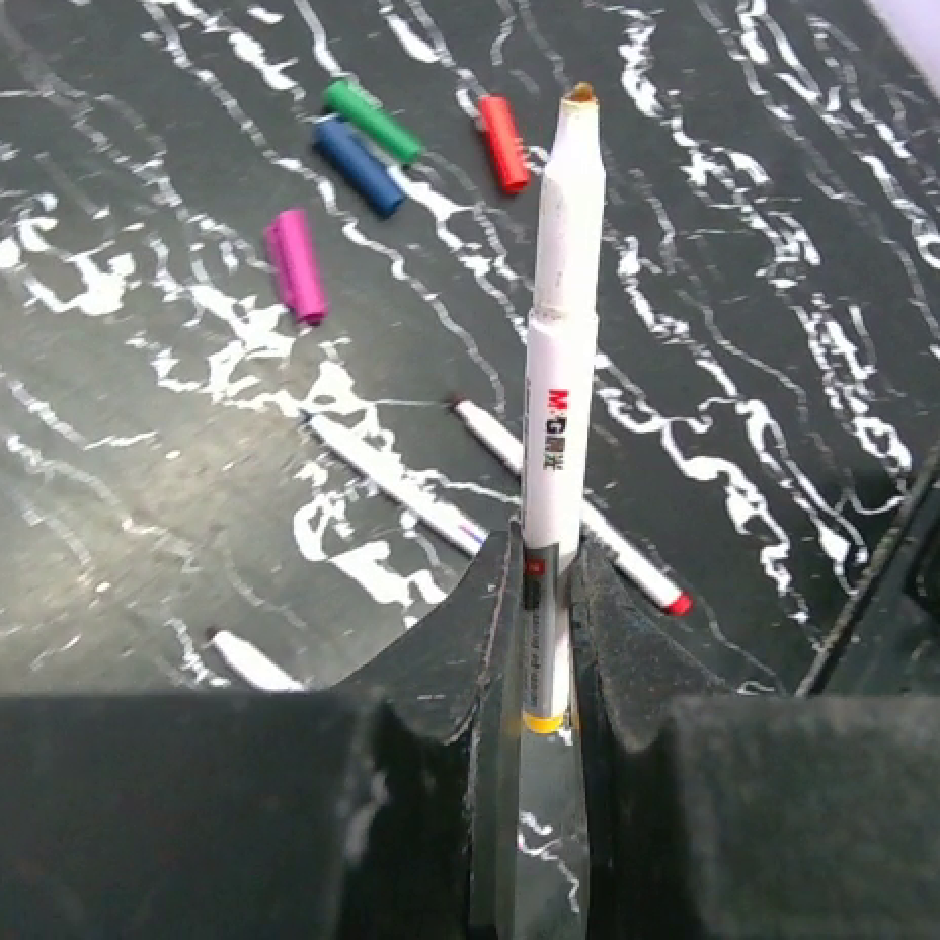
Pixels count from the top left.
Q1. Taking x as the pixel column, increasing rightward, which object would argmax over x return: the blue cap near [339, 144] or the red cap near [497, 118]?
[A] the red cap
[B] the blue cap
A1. A

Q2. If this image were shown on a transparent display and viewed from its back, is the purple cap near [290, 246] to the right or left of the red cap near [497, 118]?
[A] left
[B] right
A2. B

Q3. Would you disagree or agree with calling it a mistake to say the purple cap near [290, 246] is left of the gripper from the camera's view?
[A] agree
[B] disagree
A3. B

